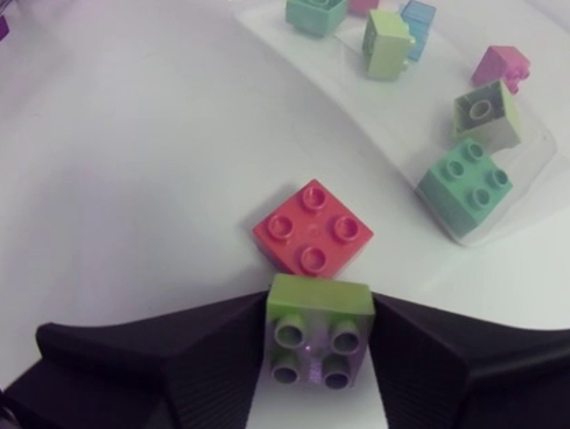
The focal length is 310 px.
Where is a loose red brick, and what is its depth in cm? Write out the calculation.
Position in the image: (312, 228)
Edges: (280, 205), (341, 267)
Apparent span = √((341 − 280)² + (267 − 205)²) = 87 px
Physical span ≈ 3.1 cm
Distance = focal length × physical span ÷ apparent span = 310 × 3.1 ÷ 87 = 11.0 cm
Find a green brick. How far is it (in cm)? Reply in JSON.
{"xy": [468, 185], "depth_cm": 11.9}
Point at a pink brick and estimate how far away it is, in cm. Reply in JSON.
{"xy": [499, 64], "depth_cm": 15.2}
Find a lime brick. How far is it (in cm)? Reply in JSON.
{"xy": [319, 335], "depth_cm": 11.0}
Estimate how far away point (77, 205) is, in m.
0.123
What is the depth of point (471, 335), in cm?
6.7
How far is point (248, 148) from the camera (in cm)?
14.3
